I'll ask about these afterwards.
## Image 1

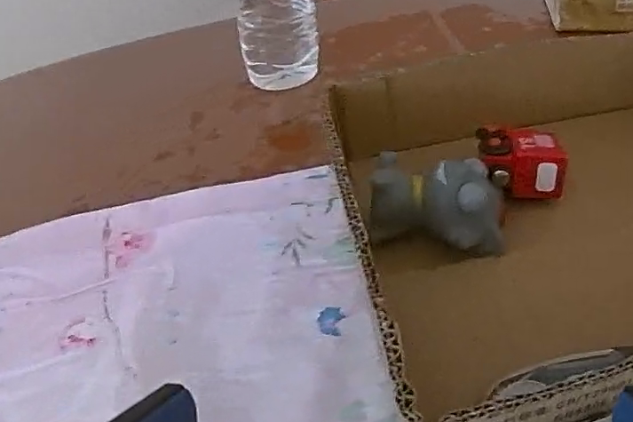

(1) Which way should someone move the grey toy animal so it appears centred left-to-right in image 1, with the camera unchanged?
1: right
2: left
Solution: 2
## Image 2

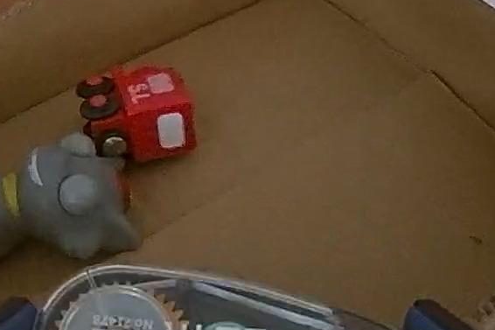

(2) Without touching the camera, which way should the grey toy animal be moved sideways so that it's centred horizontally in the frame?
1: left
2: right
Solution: 2
